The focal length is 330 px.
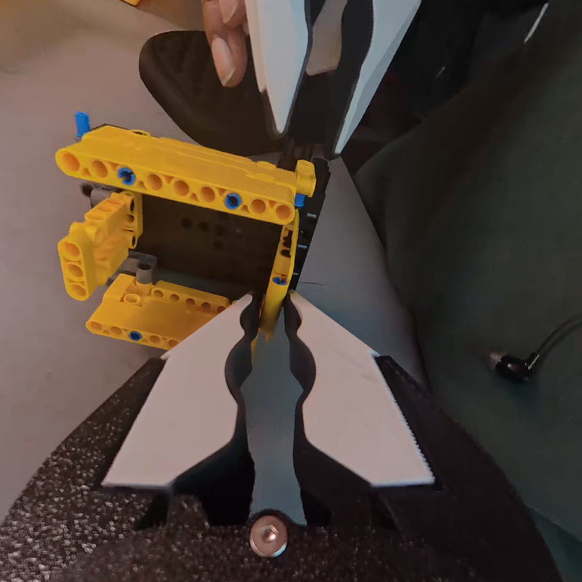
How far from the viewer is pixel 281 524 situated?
50 millimetres

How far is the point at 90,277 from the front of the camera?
11.1cm

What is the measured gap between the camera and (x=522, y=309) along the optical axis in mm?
162

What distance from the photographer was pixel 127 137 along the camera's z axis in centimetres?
11.3

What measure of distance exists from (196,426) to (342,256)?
198 mm

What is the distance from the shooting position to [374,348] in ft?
0.709

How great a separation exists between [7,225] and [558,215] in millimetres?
266

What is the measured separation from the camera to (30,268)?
0.159 metres

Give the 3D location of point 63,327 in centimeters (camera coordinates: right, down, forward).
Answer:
(-10.8, 1.8, 14.9)

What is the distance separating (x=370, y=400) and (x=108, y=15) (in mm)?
377

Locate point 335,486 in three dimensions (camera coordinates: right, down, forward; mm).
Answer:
(9, 42, 66)

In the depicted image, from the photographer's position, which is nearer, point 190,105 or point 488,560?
point 488,560

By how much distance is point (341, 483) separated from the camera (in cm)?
6.4

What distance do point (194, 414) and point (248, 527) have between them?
31 millimetres

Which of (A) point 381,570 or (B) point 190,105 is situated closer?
(A) point 381,570

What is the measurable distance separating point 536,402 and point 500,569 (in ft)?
0.440

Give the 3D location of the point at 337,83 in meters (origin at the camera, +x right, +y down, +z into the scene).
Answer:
(0.017, -0.078, 0.138)

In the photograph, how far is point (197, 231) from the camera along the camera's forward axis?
140 millimetres

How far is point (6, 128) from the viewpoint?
0.197 metres

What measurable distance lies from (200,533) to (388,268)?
0.242 metres
